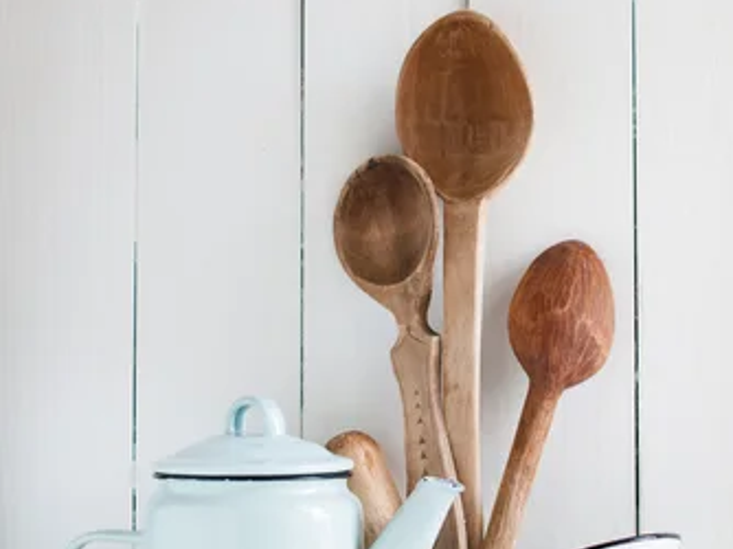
From end to end, how long is the coffee pot lid? Reply in plain English. -> A ruler laid along the coffee pot lid would read about 0.10 metres.
Let me know the depth of the coffee pot lid. Reply in plain English. -> The range from the camera to the coffee pot lid is 1.44 metres.
what depth is the dark wooden spoon at 466,170 at
Reply in plain English. -> Along the camera's viewing axis, the dark wooden spoon at 466,170 is 1.56 metres out.
